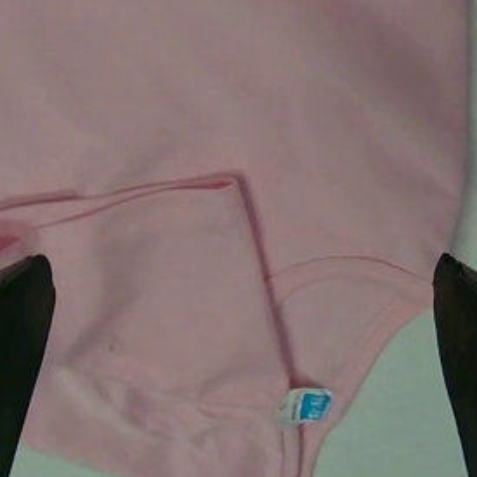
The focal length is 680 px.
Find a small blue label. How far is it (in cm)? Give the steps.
Position in the image: (307, 406)
Endpoints: (281, 406), (330, 406)
Size in pixels = 330 - 281 = 49 px
Actual size ≈ 2.5 cm
Distance = focal length · actual size / size in pixels = 680 · 2.5 / 49 = 34.7 cm
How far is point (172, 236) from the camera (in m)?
0.315
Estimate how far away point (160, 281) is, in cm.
32.9
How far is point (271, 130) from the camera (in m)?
0.282
